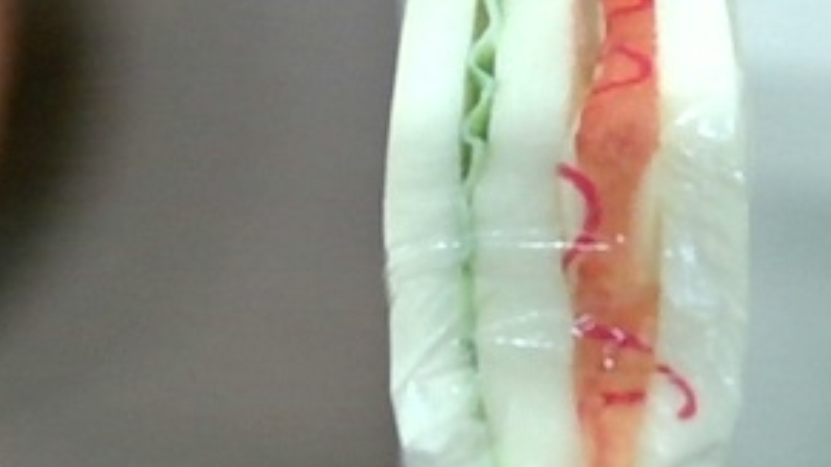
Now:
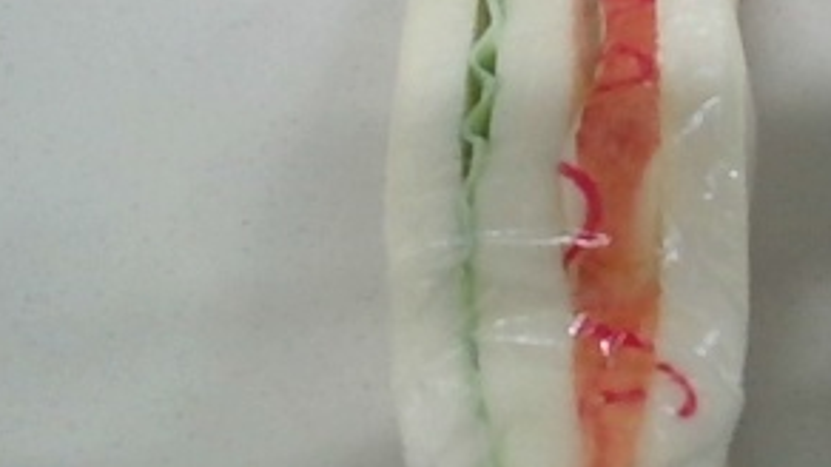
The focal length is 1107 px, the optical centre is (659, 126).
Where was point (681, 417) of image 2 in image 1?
moved
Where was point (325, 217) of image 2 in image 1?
out of view
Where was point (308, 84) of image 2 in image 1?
out of view
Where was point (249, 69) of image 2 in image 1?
out of view
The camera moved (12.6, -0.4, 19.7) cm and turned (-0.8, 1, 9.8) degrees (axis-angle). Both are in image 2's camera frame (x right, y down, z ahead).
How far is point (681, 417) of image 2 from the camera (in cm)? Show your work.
Match in image 1: it moved, so can't triangulate
Depth ≈ 12.5 cm
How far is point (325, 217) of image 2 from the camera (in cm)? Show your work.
Match in image 1: out of view, so can't triangulate
Depth ≈ 19.5 cm
